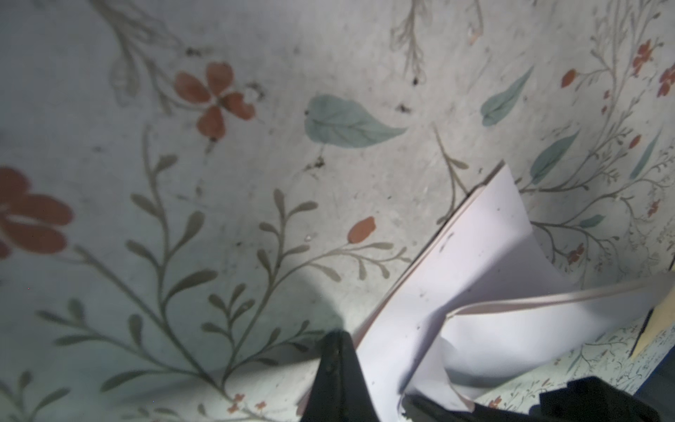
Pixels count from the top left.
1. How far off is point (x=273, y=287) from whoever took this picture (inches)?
3.0in.
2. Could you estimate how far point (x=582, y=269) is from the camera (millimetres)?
166mm.
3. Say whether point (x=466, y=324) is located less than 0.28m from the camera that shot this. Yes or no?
Yes.
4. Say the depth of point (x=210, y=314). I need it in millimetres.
72mm.
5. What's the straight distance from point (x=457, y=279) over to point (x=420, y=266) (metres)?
0.026m.
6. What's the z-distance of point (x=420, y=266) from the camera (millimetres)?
100mm.
